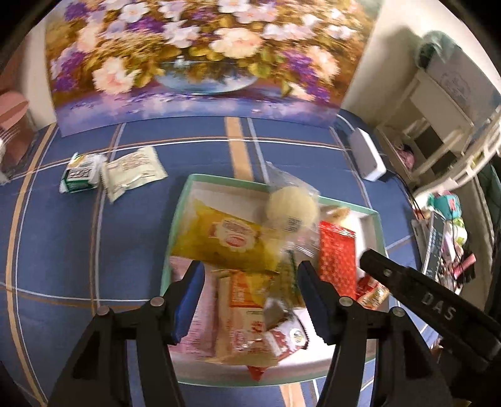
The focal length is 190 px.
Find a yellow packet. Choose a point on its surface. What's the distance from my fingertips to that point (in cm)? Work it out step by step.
Where the fingertips would meet: at (249, 265), depth ≈ 13.1 cm
Yellow packet: at (218, 238), depth ≈ 18.0 cm
Ahead = object depth - fingertip depth = 18.0 - 13.1 = 4.9 cm
Right of the fingertips ≈ -3.0 cm
Down from the fingertips ≈ -1.3 cm
Total distance = √(ahead² + right² + down²) = √(4.9² + (-3.0)² + (-1.3)²) = 5.9 cm
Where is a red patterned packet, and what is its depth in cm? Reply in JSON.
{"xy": [336, 260], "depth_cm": 20.7}
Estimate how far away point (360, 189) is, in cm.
32.7
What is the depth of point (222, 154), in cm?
28.2
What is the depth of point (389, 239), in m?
0.295
